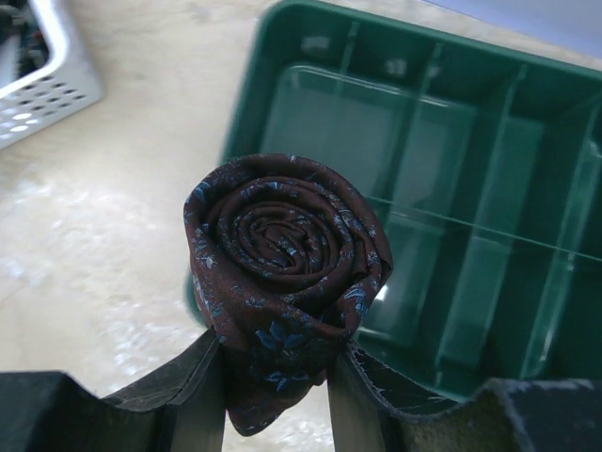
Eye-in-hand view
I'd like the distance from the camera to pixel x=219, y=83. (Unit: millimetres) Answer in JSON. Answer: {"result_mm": 361}
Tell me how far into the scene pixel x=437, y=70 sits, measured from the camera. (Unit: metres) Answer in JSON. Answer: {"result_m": 0.317}
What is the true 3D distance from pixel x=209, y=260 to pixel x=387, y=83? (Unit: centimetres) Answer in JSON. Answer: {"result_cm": 29.0}
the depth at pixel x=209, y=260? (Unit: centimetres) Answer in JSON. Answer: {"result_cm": 11.7}
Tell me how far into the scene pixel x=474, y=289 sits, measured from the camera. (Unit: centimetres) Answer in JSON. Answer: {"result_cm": 35.5}
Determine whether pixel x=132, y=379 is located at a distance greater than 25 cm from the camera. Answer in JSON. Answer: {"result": true}
